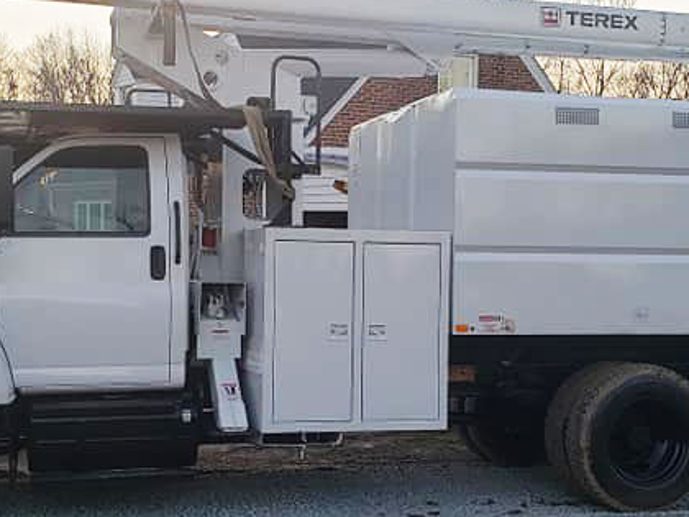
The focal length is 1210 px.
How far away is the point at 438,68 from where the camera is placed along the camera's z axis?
30.0 ft

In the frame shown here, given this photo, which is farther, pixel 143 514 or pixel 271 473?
pixel 271 473

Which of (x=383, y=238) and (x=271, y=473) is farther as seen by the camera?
(x=271, y=473)

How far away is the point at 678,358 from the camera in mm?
8654

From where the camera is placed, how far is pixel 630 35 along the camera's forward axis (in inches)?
354

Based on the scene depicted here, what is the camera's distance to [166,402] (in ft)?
25.3

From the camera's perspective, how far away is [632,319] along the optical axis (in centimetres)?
822

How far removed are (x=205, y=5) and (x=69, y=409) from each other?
2866 mm

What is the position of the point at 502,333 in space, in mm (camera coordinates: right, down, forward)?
(1052, 502, 8036)

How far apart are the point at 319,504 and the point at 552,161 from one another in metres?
2.87

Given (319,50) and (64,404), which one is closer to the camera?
(64,404)

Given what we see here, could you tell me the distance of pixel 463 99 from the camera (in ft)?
25.6

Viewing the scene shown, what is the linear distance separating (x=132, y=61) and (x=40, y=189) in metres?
1.22

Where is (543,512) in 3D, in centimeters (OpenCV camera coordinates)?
(137, 175, 829)

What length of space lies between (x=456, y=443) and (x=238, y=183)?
396cm

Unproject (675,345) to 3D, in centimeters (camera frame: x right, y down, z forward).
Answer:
(233, 61, 854)

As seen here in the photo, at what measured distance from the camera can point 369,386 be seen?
7893 mm

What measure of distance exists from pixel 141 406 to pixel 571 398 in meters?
2.93

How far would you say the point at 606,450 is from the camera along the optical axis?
8.26 m

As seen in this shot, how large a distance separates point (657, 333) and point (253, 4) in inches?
141

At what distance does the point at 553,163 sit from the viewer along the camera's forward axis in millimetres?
7978
